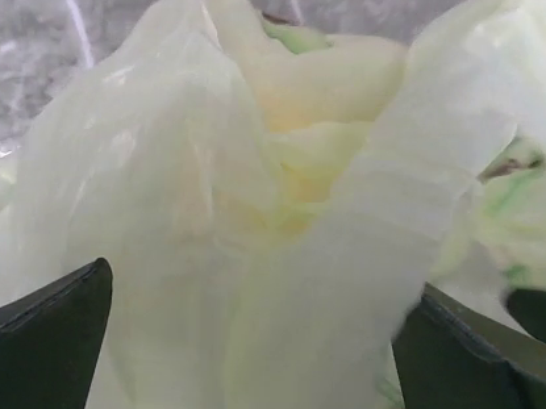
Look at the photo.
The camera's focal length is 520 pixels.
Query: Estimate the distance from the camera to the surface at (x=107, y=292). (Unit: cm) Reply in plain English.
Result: The z-distance from the camera to the surface at (x=107, y=292) is 14.6 centimeters.
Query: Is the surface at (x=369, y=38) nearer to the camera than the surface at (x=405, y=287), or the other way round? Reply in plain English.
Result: Measured from the camera, the closer of the surface at (x=405, y=287) and the surface at (x=369, y=38) is the surface at (x=405, y=287).
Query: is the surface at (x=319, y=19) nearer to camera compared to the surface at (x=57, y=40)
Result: no
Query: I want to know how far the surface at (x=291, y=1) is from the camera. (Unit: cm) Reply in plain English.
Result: Seen from the camera, the surface at (x=291, y=1) lies at a depth of 27.1 centimeters.
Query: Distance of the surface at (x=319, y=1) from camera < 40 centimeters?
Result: yes
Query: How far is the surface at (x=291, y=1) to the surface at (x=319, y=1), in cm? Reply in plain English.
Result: Measured in 3D, the distance from the surface at (x=291, y=1) to the surface at (x=319, y=1) is 1.6 centimeters.
